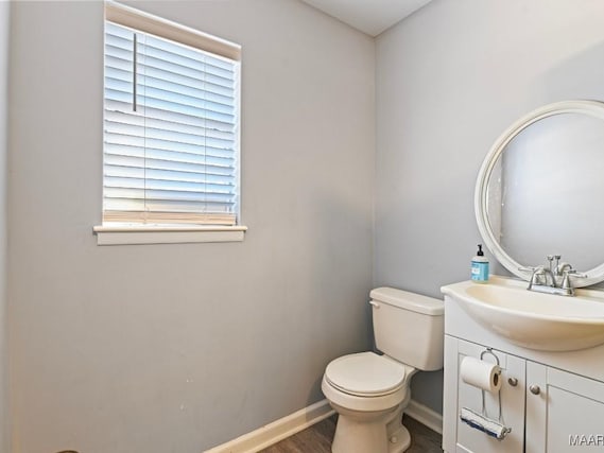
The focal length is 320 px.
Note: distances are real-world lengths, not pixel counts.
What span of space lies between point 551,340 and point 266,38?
5.84 feet

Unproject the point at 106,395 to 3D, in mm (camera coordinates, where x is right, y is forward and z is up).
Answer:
(-793, 1298, -684)

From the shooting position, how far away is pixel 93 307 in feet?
4.15

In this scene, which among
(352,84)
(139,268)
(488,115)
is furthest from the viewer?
(352,84)

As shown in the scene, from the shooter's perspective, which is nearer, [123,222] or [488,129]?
[123,222]

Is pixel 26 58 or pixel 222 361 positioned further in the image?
pixel 222 361

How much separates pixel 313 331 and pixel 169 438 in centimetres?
88

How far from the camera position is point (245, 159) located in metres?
1.63

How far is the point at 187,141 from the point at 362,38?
4.51ft

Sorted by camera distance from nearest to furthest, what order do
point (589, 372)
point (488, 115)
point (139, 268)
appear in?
point (589, 372)
point (139, 268)
point (488, 115)

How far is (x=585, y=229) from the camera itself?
1.31 meters

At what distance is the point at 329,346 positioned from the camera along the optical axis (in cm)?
197

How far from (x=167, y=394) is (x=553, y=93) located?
213 centimetres

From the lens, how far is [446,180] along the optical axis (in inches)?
70.3

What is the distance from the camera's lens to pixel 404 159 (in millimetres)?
1993

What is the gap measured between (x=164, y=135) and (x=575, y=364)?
1779 millimetres

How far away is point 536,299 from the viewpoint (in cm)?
132

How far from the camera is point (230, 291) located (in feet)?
5.24

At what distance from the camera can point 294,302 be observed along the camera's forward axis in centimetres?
182

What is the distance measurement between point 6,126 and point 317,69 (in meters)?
1.48

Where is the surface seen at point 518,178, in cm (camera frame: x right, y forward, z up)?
(100, 151, 22)

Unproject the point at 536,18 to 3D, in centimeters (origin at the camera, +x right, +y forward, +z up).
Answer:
(103, 144, 92)

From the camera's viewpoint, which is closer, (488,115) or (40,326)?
(40,326)
